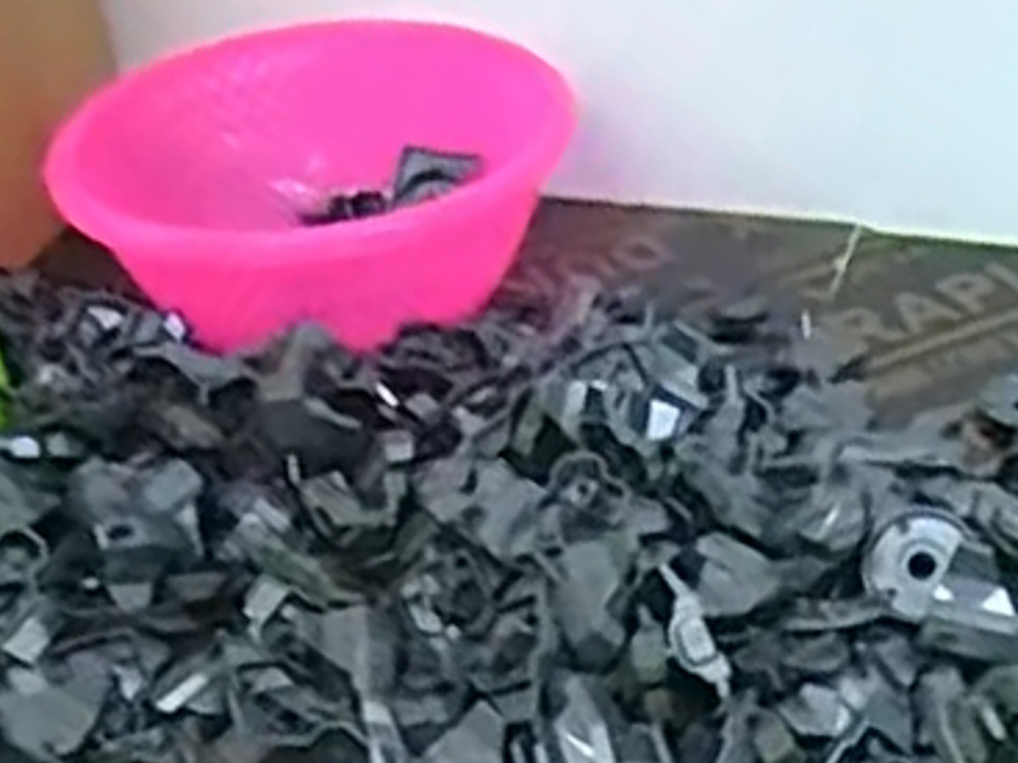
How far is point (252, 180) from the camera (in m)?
0.813
